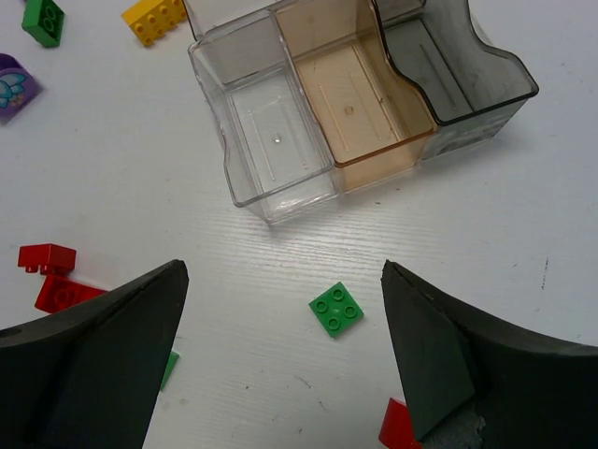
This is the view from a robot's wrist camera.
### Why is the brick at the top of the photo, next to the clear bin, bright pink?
That brick isn't pink; it's yellow.

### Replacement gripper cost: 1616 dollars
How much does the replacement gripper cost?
1616 dollars

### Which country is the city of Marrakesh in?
Marrakesh is in Morocco.

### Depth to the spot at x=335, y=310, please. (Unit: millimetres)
288

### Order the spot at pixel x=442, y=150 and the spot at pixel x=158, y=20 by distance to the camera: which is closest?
spot at pixel x=442, y=150

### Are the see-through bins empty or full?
They look empty.

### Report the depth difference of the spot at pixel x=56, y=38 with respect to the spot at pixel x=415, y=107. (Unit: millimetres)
140

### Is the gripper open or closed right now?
The gripper is open, with a wide gap between its two black fingers.

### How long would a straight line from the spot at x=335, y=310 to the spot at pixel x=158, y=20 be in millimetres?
355

